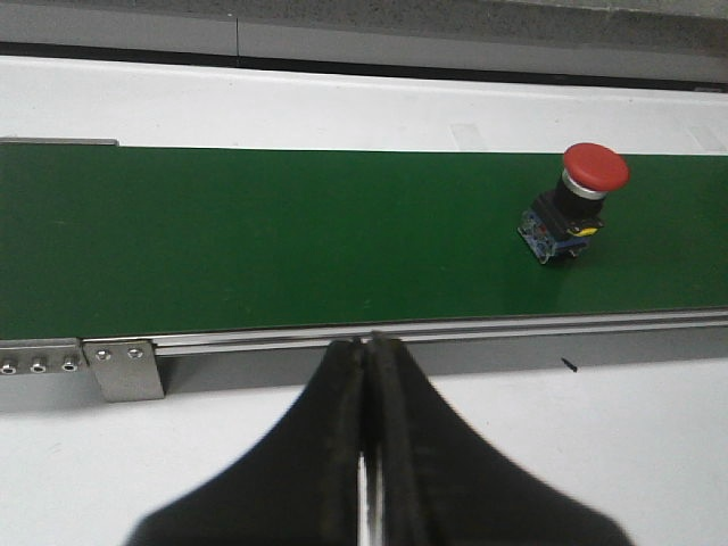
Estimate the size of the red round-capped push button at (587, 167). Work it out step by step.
Actual size ~ 3.5 cm
Edges: (565, 167), (628, 167)
Apparent size = 628 - 565 = 63 px
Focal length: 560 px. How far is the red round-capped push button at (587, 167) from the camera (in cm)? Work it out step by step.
Depth = focal length * actual size / apparent size = 560 * 3.5 / 63 = 31.1 cm
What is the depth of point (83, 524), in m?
0.29
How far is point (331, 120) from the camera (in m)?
0.54
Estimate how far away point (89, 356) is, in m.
0.29
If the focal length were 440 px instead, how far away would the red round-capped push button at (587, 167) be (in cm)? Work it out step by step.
Depth = focal length * actual size / apparent size = 440 * 3.5 / 63 = 24.4 cm
